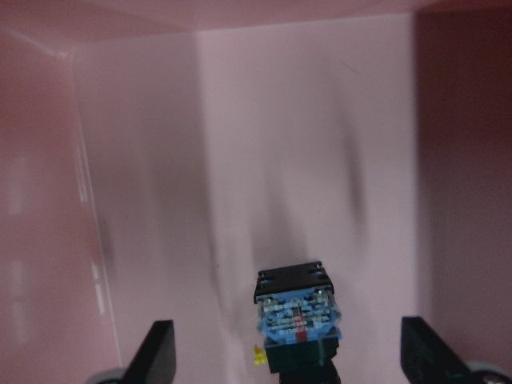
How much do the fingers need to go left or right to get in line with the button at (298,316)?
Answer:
Right by 0.5 centimeters
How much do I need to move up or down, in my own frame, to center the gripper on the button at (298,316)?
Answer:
Up by 0.5 centimeters
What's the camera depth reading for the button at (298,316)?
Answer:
16.0 centimeters
